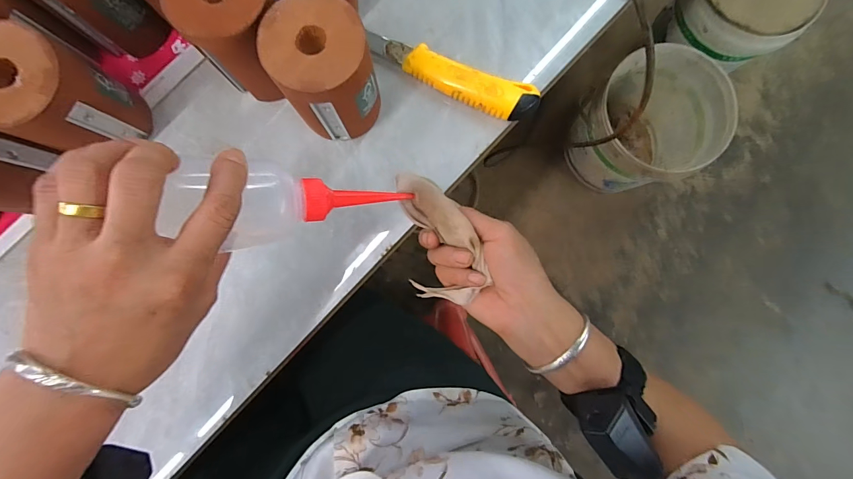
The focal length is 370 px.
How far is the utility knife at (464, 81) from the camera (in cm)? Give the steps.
Opposite edges: (368, 45), (535, 110)
Physical size parallel to the image plane ≈ 17.6 cm
Size in the image = √((535 - 368)² + (110 - 45)²) = 179 px
Depth = focal length × physical size / size in the image = 370 × 17.6 / 179 = 36.4 cm
